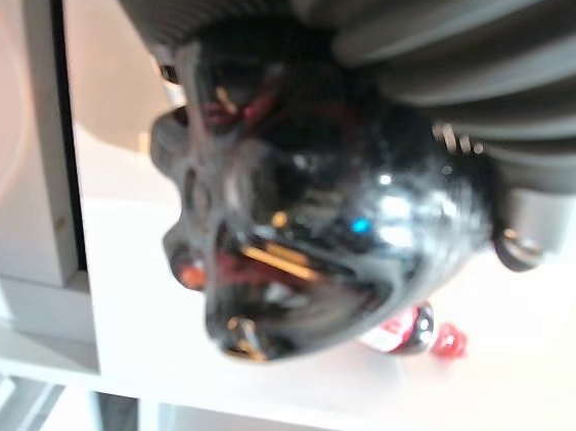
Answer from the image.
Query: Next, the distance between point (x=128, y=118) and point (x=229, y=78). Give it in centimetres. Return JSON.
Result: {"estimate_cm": 9.1}
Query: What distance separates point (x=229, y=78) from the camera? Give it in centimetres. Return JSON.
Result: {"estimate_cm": 6.6}
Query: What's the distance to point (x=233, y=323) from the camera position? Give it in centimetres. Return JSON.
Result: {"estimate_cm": 6.8}
